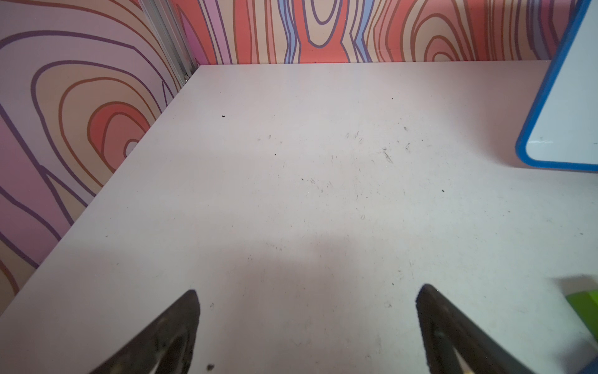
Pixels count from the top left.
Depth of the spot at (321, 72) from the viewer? The depth is 339 mm.
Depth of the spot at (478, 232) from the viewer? The depth is 169 mm.
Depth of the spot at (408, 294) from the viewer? The depth is 148 mm.
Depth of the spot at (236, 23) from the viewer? The depth is 365 mm.
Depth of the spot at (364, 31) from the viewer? The depth is 352 mm.
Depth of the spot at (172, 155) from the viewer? The depth is 249 mm.
